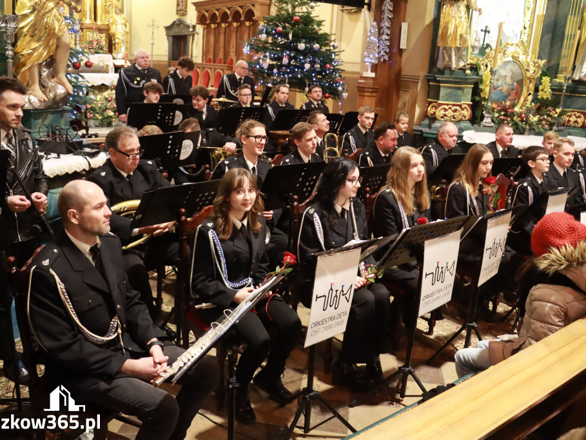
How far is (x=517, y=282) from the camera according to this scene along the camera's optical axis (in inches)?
186

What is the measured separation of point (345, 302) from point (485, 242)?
135 cm

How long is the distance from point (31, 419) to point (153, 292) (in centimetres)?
199

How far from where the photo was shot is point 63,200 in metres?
2.60

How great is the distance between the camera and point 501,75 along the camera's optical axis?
1054 cm

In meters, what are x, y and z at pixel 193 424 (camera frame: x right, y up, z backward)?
(-0.58, -1.19, -3.29)

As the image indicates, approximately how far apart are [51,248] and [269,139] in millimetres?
5309

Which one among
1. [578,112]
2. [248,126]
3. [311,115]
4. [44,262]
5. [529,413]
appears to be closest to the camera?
[529,413]

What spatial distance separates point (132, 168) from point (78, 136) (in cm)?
268

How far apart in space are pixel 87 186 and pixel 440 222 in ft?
6.58

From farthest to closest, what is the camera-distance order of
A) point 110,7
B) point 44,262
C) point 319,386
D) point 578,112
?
point 110,7, point 578,112, point 319,386, point 44,262

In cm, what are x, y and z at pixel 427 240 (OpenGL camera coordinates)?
(81, -13, -339)

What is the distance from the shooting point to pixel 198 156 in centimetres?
614

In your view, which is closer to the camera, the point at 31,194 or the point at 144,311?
the point at 144,311

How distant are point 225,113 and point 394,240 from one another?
4105mm

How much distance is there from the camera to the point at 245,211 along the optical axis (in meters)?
3.45

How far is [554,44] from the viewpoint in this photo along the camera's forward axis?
10.6 m

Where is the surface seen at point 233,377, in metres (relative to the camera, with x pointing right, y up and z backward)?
(-0.31, -0.82, -2.96)

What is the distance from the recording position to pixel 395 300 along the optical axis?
173 inches

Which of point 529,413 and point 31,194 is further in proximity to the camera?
point 31,194

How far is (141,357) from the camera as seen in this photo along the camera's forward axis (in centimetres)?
279

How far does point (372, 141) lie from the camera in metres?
6.90
